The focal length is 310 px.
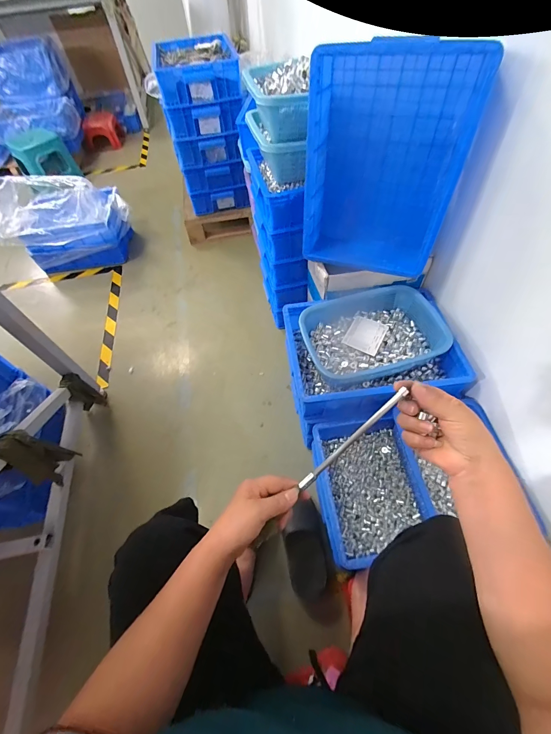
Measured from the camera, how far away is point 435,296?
2.754 ft

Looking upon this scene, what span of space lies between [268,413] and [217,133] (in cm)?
114.5

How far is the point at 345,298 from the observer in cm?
84.8

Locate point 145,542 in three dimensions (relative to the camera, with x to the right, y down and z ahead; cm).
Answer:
(-17.5, 23.6, 41.4)

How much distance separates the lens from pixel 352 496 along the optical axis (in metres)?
0.75

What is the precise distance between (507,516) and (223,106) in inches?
59.60

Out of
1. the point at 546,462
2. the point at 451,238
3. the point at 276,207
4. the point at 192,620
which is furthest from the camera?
the point at 276,207

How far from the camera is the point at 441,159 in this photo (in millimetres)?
676

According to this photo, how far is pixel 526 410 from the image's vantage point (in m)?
0.63

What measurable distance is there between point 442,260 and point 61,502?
3.764ft

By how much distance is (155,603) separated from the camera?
34.4 cm

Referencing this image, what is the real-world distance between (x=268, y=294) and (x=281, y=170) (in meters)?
0.44

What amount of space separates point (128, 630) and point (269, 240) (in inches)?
35.89

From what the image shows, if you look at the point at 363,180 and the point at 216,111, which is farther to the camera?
the point at 216,111

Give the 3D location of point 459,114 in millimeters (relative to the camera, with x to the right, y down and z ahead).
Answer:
(367, -503, 614)

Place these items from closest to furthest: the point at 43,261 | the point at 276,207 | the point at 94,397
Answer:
the point at 276,207 < the point at 94,397 < the point at 43,261

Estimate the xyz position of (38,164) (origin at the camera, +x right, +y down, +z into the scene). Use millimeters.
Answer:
(-1352, -1159, 1763)

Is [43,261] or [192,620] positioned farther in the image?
[43,261]

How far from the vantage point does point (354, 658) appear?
403 mm

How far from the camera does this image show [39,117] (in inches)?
70.58

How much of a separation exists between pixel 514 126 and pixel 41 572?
1.30 meters

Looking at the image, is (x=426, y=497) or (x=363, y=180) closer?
(x=426, y=497)

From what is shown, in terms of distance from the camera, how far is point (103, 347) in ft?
4.04
